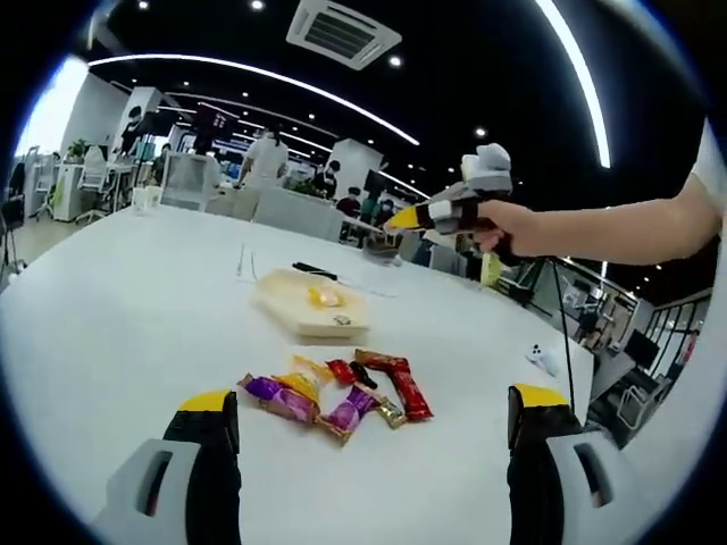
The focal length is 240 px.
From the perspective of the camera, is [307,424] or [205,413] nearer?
[205,413]

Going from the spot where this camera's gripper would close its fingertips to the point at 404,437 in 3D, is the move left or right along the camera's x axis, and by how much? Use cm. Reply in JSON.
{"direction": "right", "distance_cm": 4.3}

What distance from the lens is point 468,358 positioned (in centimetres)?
47.0

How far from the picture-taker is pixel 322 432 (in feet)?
0.641

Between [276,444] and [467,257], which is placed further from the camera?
[467,257]

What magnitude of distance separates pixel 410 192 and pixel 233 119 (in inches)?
169.54

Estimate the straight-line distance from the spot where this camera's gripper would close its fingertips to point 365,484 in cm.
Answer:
12.8

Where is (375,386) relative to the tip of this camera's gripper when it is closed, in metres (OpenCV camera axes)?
(0.011, 0.084, 0.158)

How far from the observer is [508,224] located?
264mm

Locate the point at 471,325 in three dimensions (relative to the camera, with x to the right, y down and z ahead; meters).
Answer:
(0.332, 0.145, 0.710)

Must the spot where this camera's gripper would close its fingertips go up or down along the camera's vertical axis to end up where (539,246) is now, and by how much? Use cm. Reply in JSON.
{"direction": "up", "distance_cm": 9.3}

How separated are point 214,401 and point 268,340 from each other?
0.760 feet

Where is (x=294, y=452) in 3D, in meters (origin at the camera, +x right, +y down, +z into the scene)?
(-0.064, 0.149, 0.162)

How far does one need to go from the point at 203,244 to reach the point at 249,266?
15.8cm

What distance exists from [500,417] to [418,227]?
0.325 metres

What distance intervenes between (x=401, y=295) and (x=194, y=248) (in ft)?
1.953

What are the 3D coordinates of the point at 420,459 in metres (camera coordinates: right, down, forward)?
(0.054, 0.186, 0.194)

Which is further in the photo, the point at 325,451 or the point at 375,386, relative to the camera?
the point at 375,386

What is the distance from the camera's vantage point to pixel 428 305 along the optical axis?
0.729m

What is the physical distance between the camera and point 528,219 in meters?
0.248

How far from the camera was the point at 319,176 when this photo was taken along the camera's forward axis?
153.61 inches

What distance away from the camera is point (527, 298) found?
1.844 meters

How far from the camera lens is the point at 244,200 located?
6.835 feet

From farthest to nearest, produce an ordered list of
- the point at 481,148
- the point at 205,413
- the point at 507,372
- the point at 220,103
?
the point at 220,103 → the point at 507,372 → the point at 481,148 → the point at 205,413

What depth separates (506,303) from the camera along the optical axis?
58.23 inches

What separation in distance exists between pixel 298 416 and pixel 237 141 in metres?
6.755

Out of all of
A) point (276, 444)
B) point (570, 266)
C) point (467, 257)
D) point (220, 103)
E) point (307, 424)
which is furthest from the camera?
point (570, 266)
